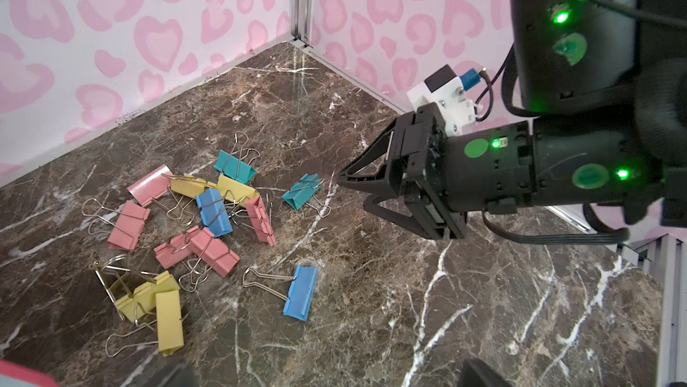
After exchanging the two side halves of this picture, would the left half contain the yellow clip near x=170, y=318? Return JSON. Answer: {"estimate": "no"}
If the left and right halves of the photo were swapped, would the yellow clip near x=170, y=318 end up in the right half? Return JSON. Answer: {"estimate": "yes"}
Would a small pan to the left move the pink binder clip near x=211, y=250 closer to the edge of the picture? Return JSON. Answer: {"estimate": "no"}
